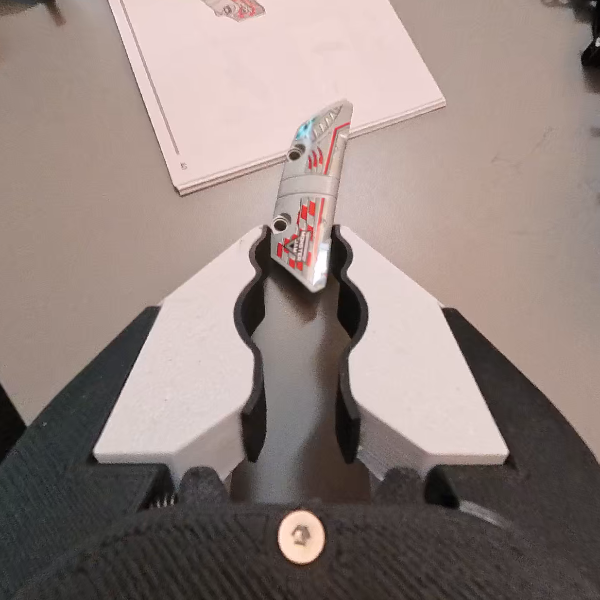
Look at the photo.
Q: Find the distance between the spot at pixel 299,127 and the spot at pixel 234,300. (in mm) A rough figure will do. Digits only.
A: 105
Q: Ranking the spot at pixel 589,174 and the spot at pixel 393,369 by distance from the camera, which comes out farther?
A: spot at pixel 589,174
Q: How much more distant from the viewpoint is the spot at pixel 299,127 than the spot at pixel 390,511? (in mm) A rough figure will do. Digits only.
A: 111
